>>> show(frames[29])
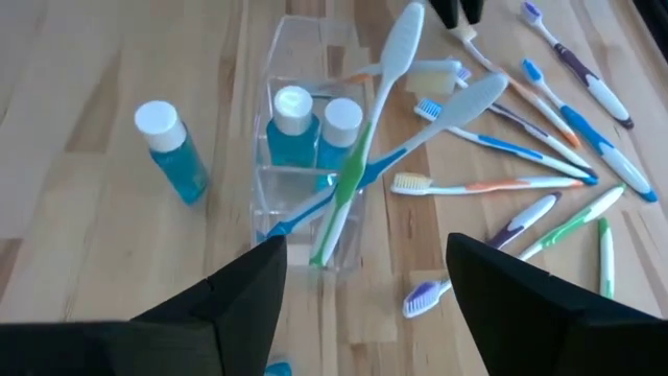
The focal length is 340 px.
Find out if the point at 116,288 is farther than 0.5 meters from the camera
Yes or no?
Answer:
no
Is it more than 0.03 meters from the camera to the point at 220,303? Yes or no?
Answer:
yes
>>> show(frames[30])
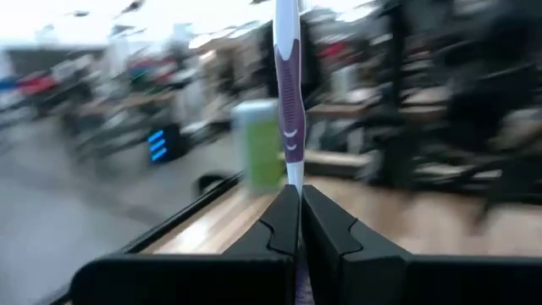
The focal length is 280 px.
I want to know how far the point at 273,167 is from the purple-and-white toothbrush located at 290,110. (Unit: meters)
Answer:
0.549 meters
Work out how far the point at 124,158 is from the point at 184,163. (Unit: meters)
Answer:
0.732 meters
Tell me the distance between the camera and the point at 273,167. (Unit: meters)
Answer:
0.651 meters
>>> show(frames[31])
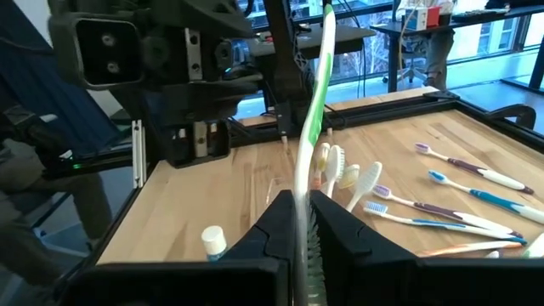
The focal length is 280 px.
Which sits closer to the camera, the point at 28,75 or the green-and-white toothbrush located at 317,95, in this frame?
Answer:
the green-and-white toothbrush located at 317,95
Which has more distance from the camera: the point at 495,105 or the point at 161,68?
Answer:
the point at 495,105
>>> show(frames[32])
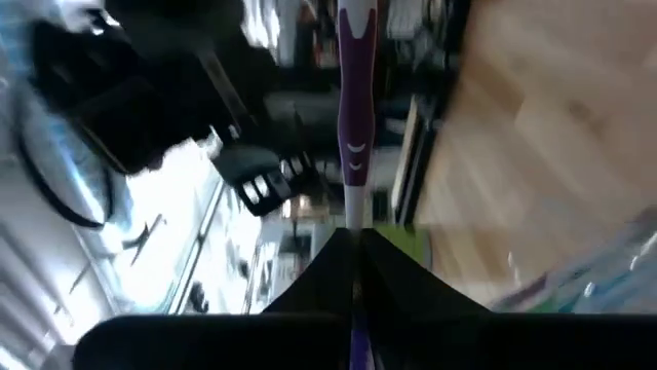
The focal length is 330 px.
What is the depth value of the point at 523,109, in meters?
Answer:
0.345 meters
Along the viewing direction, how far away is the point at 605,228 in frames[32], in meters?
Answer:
0.243 meters
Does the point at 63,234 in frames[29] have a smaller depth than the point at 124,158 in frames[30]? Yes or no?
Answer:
yes
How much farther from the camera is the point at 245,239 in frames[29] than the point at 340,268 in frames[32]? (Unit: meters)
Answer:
0.182 meters
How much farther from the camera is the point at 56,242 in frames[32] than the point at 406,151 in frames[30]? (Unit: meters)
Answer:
2.015 meters
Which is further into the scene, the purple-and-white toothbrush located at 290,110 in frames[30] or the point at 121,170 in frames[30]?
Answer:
the point at 121,170 in frames[30]
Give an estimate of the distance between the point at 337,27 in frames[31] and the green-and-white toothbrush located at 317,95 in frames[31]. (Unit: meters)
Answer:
1.189 meters
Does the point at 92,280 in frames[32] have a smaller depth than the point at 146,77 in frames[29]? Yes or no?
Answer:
no
